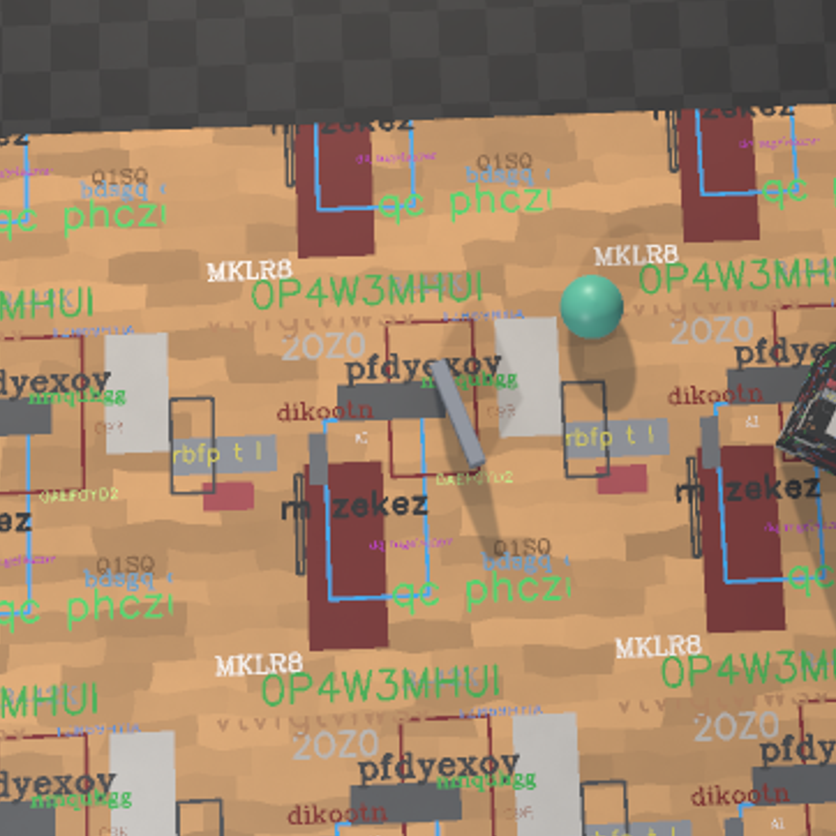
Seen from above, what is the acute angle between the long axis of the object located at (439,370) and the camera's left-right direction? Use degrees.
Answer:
68°
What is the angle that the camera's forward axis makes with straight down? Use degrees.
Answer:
6°
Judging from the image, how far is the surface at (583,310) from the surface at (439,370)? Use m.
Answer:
0.095 m
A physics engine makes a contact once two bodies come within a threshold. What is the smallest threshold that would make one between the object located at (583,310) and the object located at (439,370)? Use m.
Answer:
0.078 m
